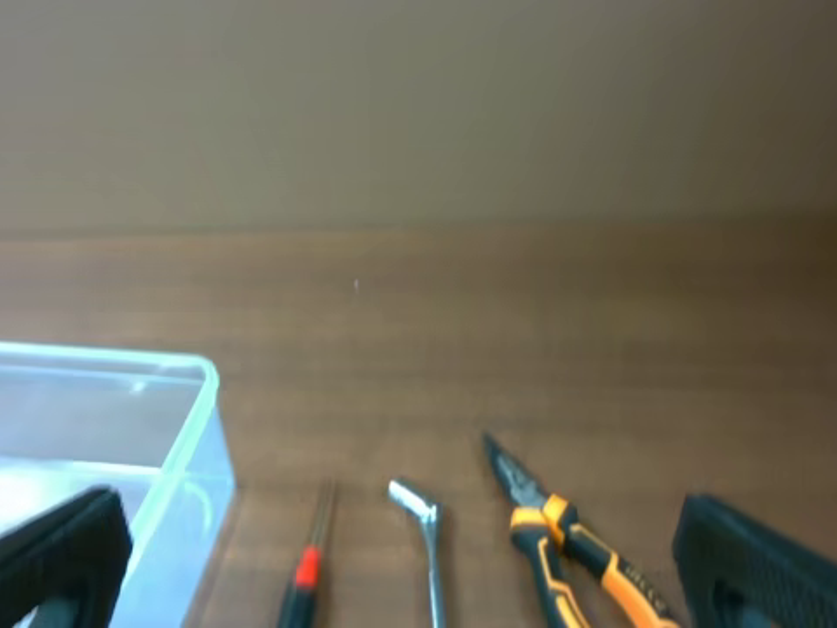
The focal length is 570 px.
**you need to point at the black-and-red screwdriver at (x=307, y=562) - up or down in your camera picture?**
Down in the wrist-cam view.

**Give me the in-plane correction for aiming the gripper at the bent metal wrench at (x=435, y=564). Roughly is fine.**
Just 0.02 m right and 0.19 m down.

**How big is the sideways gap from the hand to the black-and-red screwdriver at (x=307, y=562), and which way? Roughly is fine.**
About 0.05 m left, I think.

